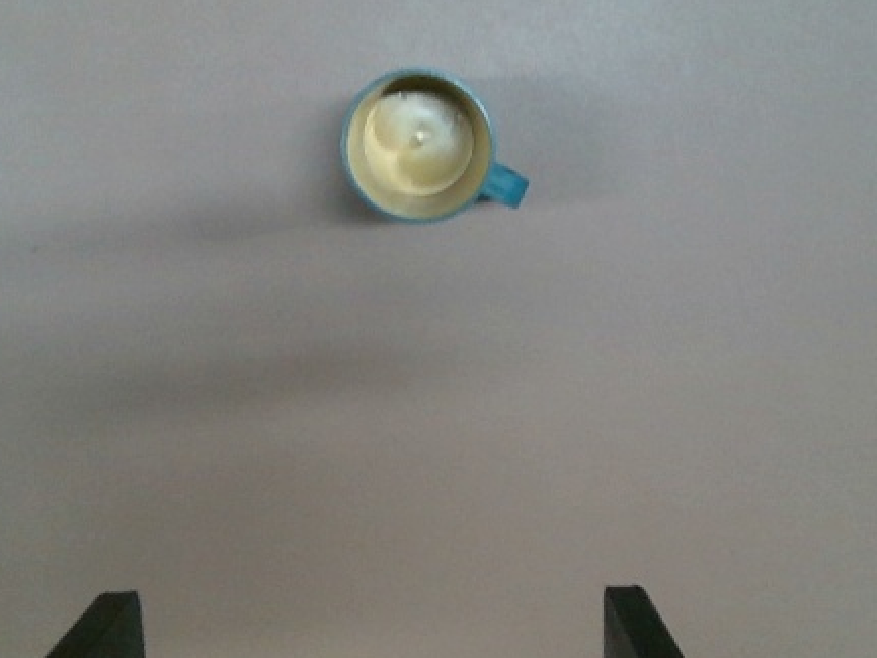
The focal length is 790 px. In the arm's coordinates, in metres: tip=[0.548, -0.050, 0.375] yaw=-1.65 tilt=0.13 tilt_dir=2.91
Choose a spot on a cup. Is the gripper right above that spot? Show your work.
Cup: pixel (420, 160)
Spot straight below the gripper: (417, 268)
Error right in the picture ≈ 0.002 m
Error up in the picture ≈ 0.070 m
Picture right, in the arm's axes = (cos(yaw), sin(yaw)) = (cos(-1.65), sin(-1.65)) = (-0.079, -0.997)
Picture up, in the arm's axes = (-sin(yaw), cos(yaw)) = (0.997, -0.079)
Move = error right × picture right + error up × picture up = 0.002 × (-0.079, -0.997) + 0.070 × (0.997, -0.079) = (0.070, -0.008) m
Goal = tip + move = (0.548, -0.050) + (0.070, -0.008) = (0.618, -0.058) m
Distance to move = √(0.070² + (-0.008)²) = 0.070 m
Lined up (within 0.02 m)? 0.070 ≥ 0.02, so no
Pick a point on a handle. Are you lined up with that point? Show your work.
Handle: pixel (507, 185)
Spot straight below the gripper: (417, 268)
Error right in the picture ≈ 0.057 m
Error up in the picture ≈ 0.058 m
Picture right, in the arm's axes = (cos(yaw), sin(yaw)) = (cos(-1.65), sin(-1.65)) = (-0.079, -0.997)
Picture up, in the arm's axes = (-sin(yaw), cos(yaw)) = (0.997, -0.079)
Move = error right × picture right + error up × picture up = 0.057 × (-0.079, -0.997) + 0.058 × (0.997, -0.079) = (0.053, -0.061) m
Goal = tip + move = (0.548, -0.050) + (0.053, -0.061) = (0.601, -0.111) m
Distance to move = √(0.053² + (-0.061)²) = 0.081 m
Lined up (within 0.02 m)? 0.081 ≥ 0.02, so no
